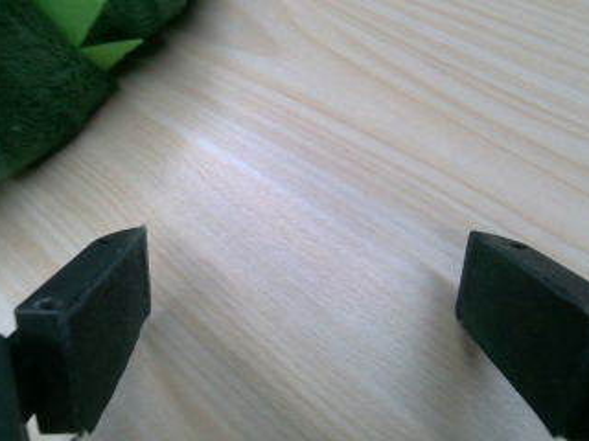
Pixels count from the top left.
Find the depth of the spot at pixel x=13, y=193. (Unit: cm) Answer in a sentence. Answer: The spot at pixel x=13, y=193 is at a depth of 11.9 cm.
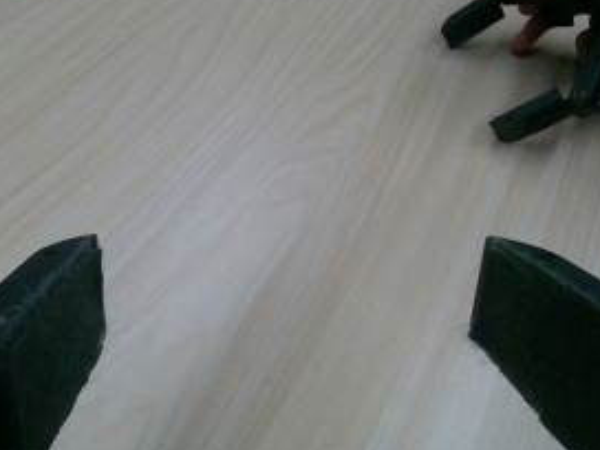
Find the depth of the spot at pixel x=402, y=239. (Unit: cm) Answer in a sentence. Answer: The spot at pixel x=402, y=239 is at a depth of 27.4 cm.
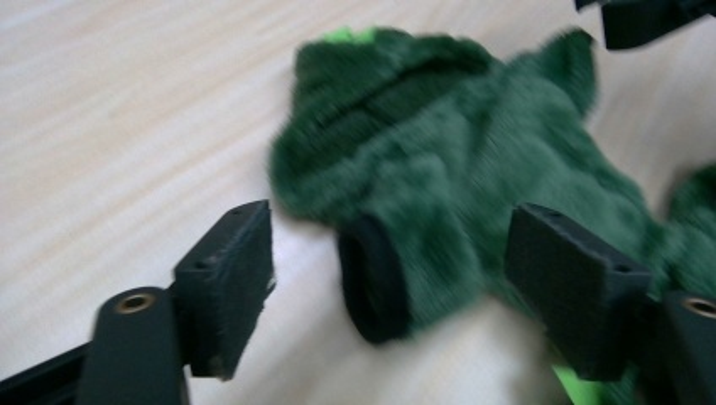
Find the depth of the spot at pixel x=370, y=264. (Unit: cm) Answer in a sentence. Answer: The spot at pixel x=370, y=264 is at a depth of 13.4 cm.
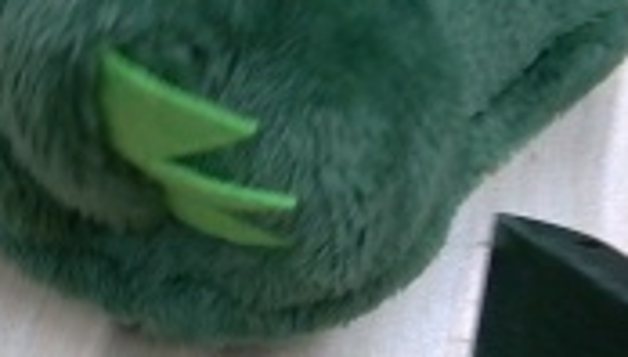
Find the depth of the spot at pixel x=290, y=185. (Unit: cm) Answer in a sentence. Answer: The spot at pixel x=290, y=185 is at a depth of 11.2 cm.
